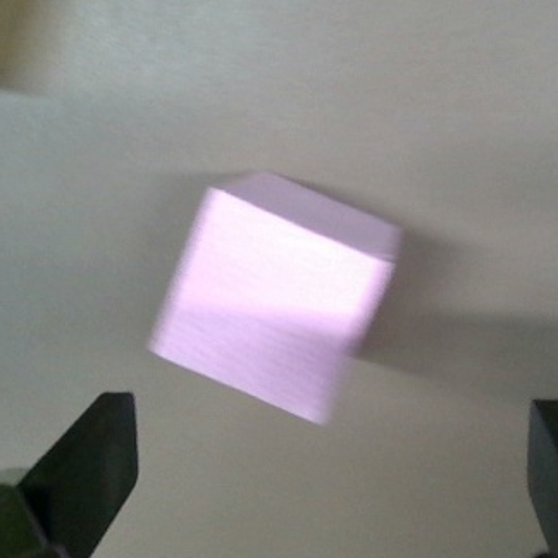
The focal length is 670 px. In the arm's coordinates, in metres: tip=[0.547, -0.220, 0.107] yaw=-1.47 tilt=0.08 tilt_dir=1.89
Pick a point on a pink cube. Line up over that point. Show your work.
Pink cube: pixel (271, 297)
Going straight down, the gripper lands at: (373, 304)
Offset right in the picture: about -0.027 m
Offset up in the picture: about 0.021 m
Picture right, in the arm's axes = (cos(yaw), sin(yaw)) = (cos(-1.47), sin(-1.47)) = (0.101, -0.995)
Picture up, in the arm's axes = (-sin(yaw), cos(yaw)) = (0.995, 0.101)
Move = offset right * picture right + offset up * picture up = -0.027 * (0.101, -0.995) + 0.021 * (0.995, 0.101) = (0.018, 0.029) m
Goal = tip + move = (0.547, -0.220) + (0.018, 0.029) = (0.565, -0.191) m
Length of the move = sqrt(0.018^2 + 0.029^2) = 0.034 m
Lined up before moving (within 0.02 m)? 0.034 >= 0.02, so no
